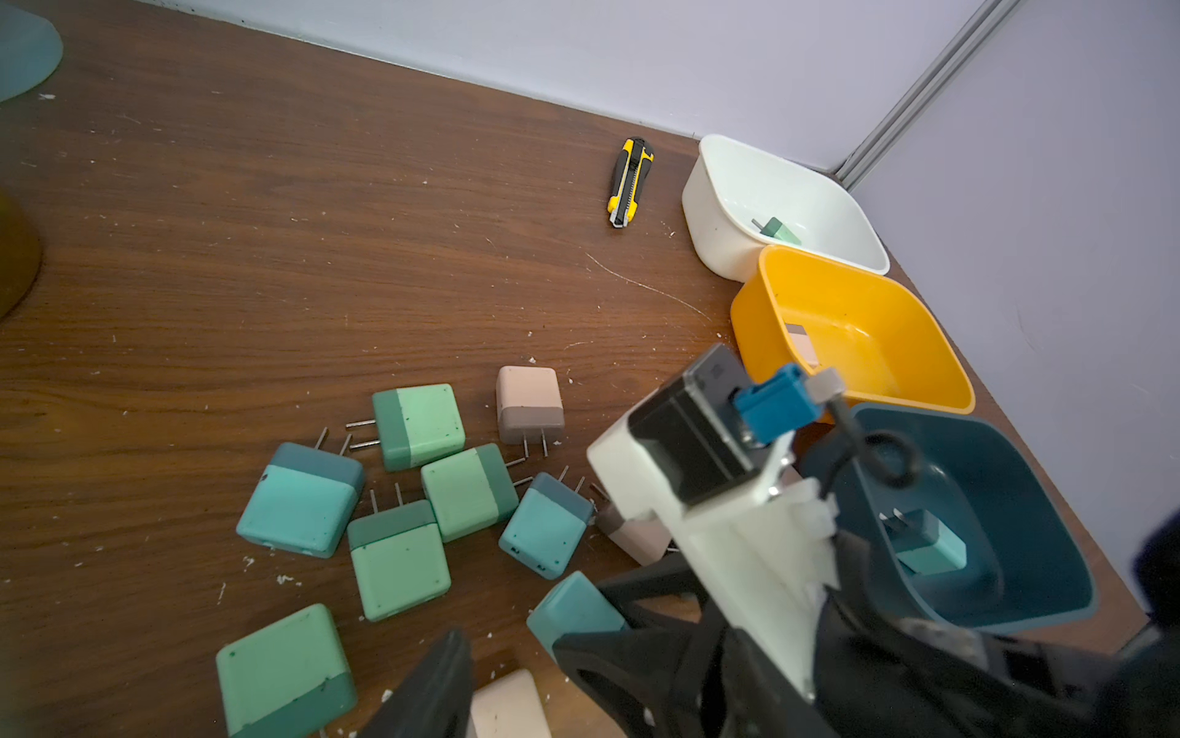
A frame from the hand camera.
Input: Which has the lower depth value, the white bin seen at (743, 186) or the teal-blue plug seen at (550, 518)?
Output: The teal-blue plug.
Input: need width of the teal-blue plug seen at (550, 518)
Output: 1.6 inches.
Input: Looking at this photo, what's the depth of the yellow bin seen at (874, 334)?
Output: 19.7 inches.
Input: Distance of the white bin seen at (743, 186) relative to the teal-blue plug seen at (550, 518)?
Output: 19.3 inches.
